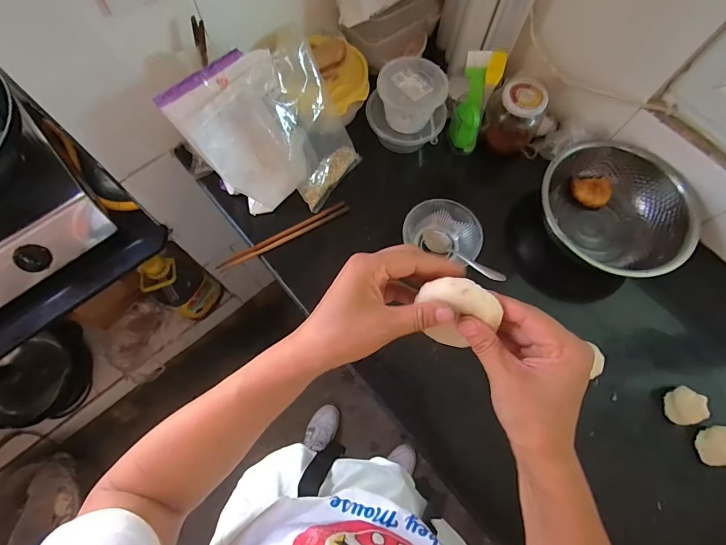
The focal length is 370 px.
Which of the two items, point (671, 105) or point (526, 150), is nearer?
point (671, 105)

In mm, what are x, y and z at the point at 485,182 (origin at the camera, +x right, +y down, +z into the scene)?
(245, -180, 742)

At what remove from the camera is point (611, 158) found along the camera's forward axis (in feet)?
2.028

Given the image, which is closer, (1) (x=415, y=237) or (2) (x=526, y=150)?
(1) (x=415, y=237)

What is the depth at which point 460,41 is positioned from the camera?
2.198ft

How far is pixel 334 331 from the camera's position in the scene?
26.5 cm

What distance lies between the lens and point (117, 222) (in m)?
0.761

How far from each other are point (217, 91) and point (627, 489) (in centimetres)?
77.8

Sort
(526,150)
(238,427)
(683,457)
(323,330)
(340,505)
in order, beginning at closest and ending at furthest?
(323,330) < (238,427) < (340,505) < (683,457) < (526,150)

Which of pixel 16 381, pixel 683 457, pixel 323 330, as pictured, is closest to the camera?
pixel 323 330

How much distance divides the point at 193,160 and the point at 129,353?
2.589 ft

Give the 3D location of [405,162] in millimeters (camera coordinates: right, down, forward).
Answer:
(86, -224, 756)

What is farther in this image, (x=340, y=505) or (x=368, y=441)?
(x=368, y=441)

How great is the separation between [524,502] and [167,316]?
3.975 ft

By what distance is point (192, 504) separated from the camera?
0.314m

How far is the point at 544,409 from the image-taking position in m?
0.251

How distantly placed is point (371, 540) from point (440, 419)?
0.886 feet

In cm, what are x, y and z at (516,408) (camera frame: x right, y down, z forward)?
(10.6, 9.4, 25.8)

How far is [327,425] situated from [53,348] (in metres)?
0.826

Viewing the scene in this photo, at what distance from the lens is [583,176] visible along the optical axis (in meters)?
0.658

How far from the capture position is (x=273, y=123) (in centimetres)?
54.9

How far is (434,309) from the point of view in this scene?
271 millimetres

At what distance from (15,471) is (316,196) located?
1.236 meters
